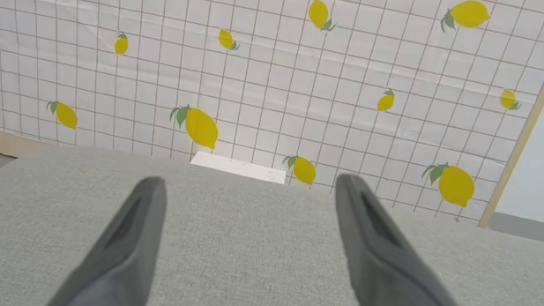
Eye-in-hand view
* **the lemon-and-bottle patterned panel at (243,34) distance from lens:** 92.5 cm.
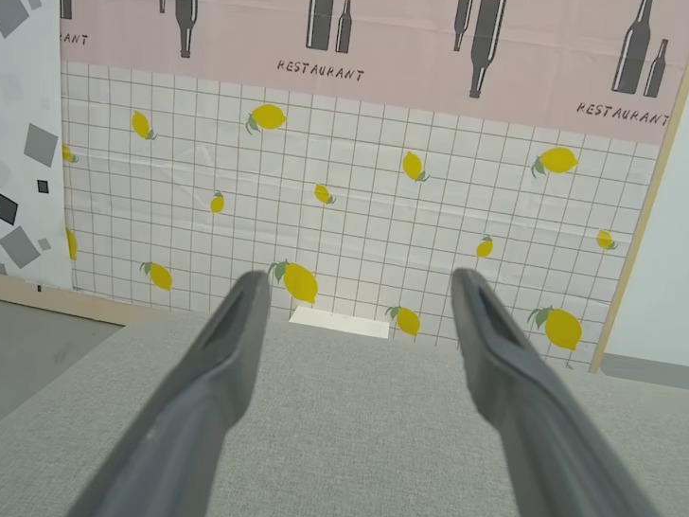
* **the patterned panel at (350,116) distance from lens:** 94.9 cm.
